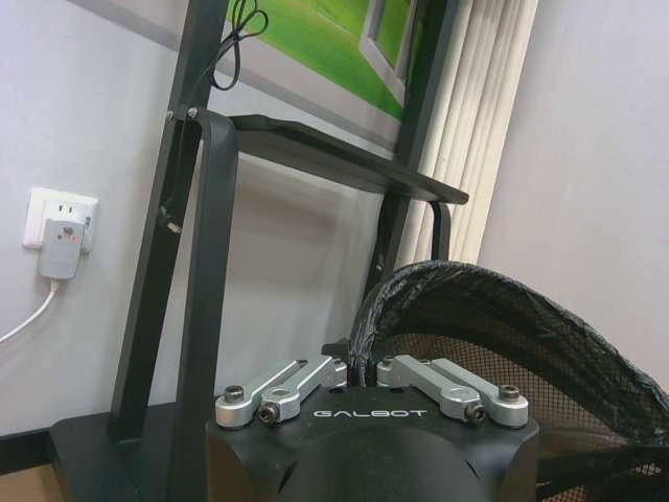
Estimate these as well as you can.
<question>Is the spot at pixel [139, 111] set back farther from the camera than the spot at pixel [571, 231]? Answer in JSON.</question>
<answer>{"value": false}</answer>
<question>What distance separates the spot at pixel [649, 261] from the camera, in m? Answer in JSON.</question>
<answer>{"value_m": 1.009}</answer>
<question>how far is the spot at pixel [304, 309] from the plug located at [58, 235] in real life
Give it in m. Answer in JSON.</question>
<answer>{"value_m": 0.558}</answer>
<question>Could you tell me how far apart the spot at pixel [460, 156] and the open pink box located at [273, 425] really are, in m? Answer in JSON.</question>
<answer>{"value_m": null}</answer>
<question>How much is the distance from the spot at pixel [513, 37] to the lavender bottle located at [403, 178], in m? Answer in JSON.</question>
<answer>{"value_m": null}</answer>
